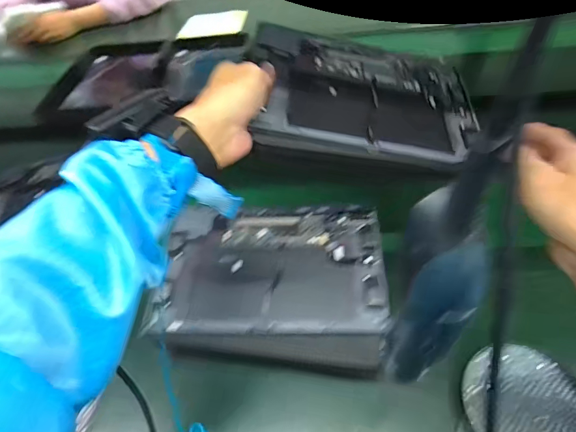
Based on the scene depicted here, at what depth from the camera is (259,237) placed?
1.477ft

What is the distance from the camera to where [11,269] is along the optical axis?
202 mm

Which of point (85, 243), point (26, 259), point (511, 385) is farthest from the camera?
point (511, 385)

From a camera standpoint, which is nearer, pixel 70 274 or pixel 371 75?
pixel 70 274

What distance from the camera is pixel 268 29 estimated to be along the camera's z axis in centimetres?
43.3

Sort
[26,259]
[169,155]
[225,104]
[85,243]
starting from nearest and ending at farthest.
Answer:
1. [26,259]
2. [85,243]
3. [169,155]
4. [225,104]

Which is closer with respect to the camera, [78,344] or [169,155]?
[78,344]

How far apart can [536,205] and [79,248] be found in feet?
1.11

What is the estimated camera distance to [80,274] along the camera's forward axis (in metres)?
0.22

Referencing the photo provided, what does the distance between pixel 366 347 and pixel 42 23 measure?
1.21 meters

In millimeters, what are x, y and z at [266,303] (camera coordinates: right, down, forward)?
(-23, 94, 397)

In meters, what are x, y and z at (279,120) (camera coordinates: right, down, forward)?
(-0.009, -0.093, 0.357)

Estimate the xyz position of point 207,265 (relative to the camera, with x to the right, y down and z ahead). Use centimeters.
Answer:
(-9.5, 5.8, 43.4)

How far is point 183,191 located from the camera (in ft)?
0.90

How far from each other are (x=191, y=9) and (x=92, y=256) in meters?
1.12

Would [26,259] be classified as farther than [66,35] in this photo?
No

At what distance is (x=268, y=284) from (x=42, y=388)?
0.800ft

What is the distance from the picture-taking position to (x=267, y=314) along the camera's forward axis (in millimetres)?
389

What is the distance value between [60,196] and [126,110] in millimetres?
88

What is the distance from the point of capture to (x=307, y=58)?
41.7 centimetres

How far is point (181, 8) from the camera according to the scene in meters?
1.15

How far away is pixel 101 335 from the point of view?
227 mm

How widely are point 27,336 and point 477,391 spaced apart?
0.38m
